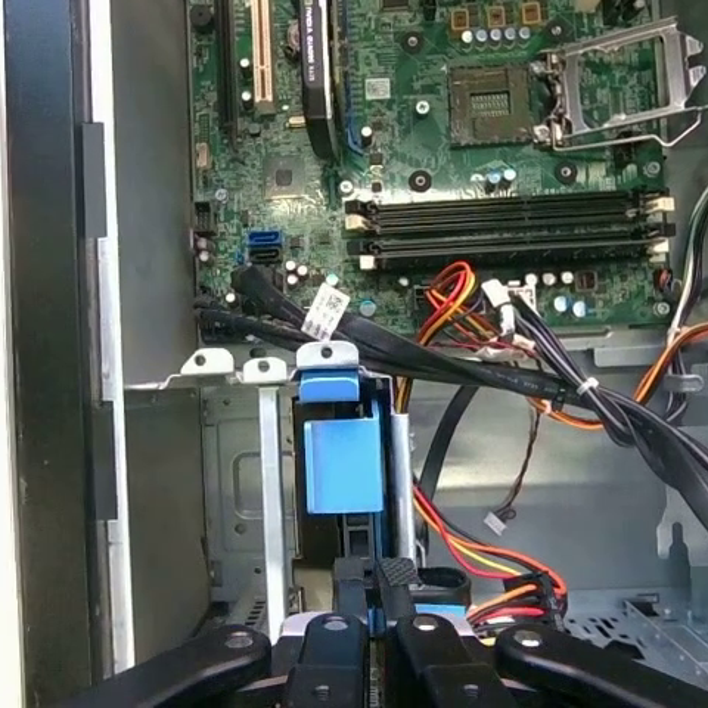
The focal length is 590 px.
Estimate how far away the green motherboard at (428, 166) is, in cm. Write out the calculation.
Physical span: about 24.1 cm
Edges: (195, 166), (663, 166)
Apparent span = 663 - 195 = 468 px
Distance from the camera = focal length * physical span / apparent span = 590 * 24.1 / 468 = 30.4 cm
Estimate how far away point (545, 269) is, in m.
0.296
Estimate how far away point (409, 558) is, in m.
0.160
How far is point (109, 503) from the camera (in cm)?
15.6
